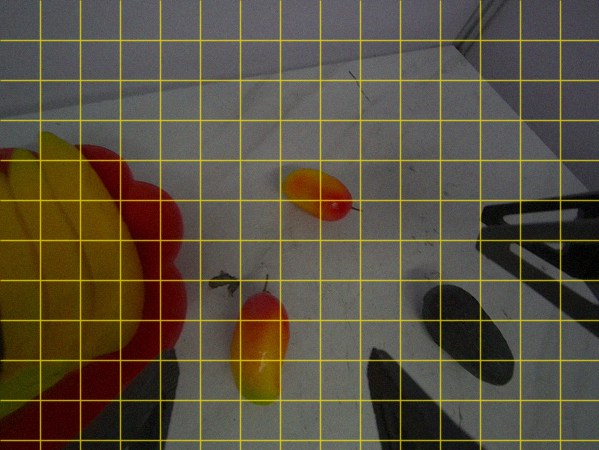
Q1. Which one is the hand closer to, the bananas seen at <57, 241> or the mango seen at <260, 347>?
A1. the mango

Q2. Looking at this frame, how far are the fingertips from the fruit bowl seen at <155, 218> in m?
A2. 0.194 m

